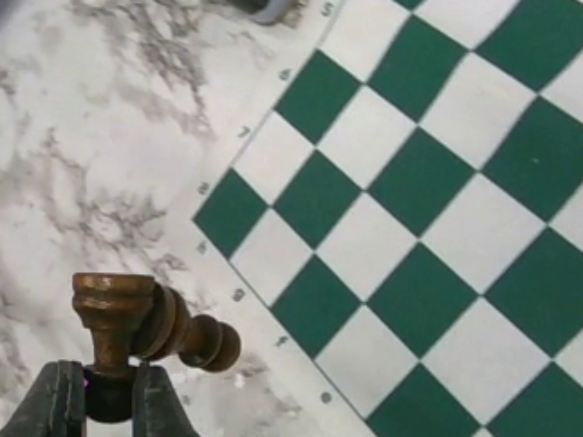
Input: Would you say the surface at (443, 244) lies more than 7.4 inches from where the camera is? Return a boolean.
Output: True
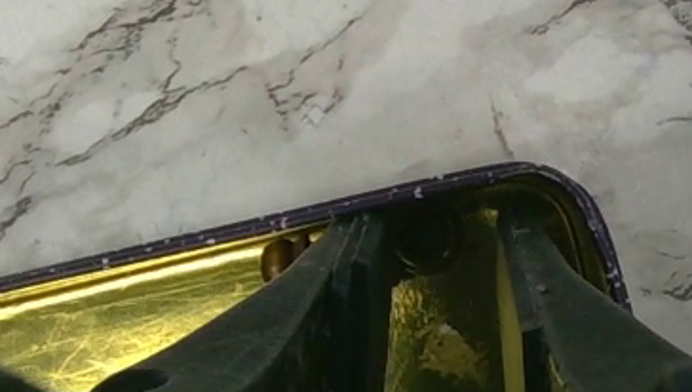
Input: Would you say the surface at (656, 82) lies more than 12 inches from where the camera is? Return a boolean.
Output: False
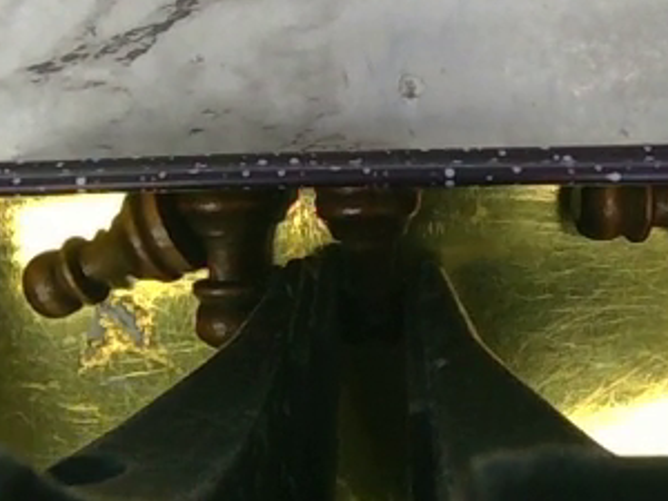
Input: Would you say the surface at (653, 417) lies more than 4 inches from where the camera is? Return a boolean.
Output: True
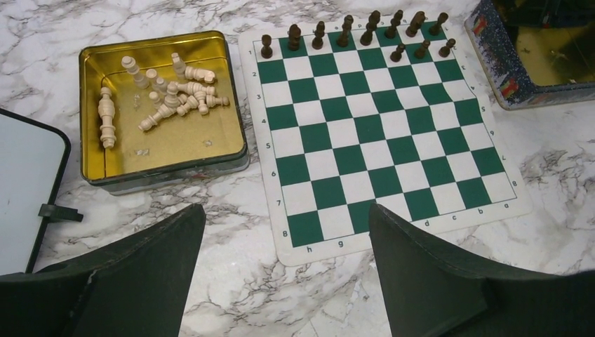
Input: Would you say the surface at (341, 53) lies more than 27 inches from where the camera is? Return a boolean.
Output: False
